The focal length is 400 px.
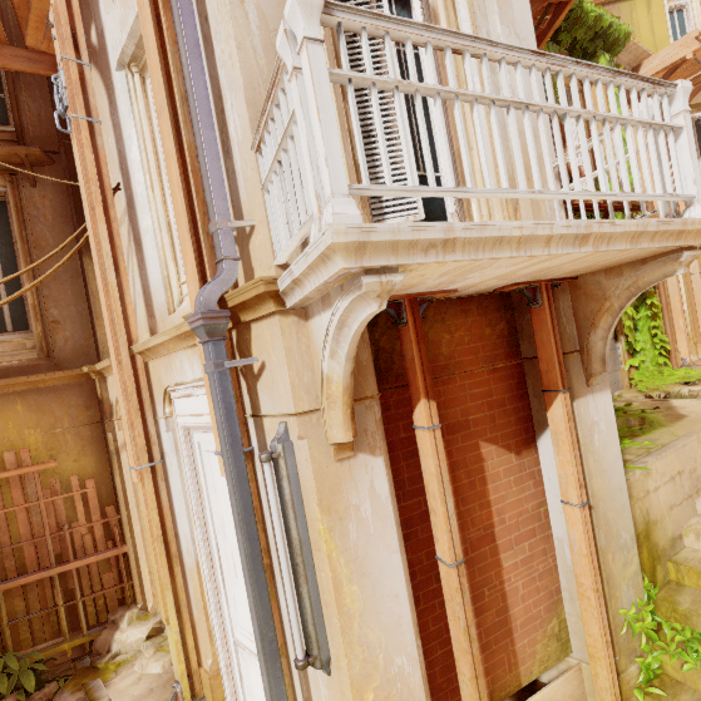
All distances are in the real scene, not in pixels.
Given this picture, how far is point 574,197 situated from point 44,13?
24.8 feet

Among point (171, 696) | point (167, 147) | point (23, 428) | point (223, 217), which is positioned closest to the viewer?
point (223, 217)

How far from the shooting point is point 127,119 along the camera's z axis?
533cm

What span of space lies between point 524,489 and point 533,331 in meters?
1.63

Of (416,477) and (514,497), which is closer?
(416,477)

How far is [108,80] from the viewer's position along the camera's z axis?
5581 millimetres

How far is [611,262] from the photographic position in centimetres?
326

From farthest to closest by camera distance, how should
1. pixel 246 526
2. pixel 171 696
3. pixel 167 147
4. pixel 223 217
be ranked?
pixel 171 696 → pixel 167 147 → pixel 223 217 → pixel 246 526

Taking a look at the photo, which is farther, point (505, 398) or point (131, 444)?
point (131, 444)

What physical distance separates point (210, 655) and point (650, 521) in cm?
561

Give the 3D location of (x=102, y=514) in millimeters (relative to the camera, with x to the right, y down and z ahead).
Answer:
(-4122, 2752, 6799)

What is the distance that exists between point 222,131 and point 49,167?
5842 millimetres

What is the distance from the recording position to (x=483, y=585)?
373cm

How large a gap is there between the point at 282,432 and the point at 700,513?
576 centimetres

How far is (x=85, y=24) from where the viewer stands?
235 inches

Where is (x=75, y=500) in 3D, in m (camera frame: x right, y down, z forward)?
(-4.45, 2.46, 6.65)

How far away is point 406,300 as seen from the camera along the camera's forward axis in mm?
3088

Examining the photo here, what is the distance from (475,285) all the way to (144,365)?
428cm

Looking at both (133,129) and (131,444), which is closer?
(131,444)

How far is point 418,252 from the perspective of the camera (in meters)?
2.00

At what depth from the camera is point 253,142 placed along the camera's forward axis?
117 inches

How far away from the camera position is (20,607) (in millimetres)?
6273

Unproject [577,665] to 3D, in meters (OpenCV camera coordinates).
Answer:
(2.37, 3.28, 3.99)
